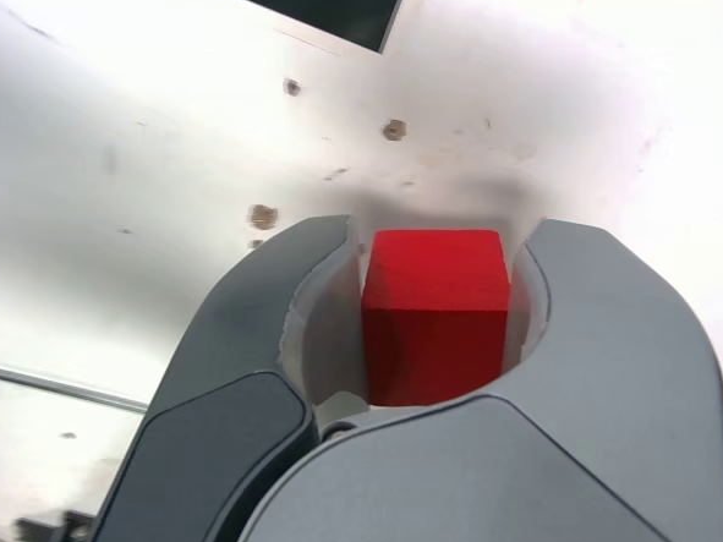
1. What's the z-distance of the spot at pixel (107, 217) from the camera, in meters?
Approx. 0.204 meters
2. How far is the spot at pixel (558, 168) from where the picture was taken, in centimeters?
Approx. 17.2 centimeters
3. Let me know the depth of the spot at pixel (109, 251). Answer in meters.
Approx. 0.215 meters
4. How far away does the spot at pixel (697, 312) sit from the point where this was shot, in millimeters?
Approx. 206 millimeters
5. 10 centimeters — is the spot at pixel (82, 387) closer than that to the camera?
Nope
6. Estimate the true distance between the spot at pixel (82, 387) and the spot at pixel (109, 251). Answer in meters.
Approx. 0.113 meters
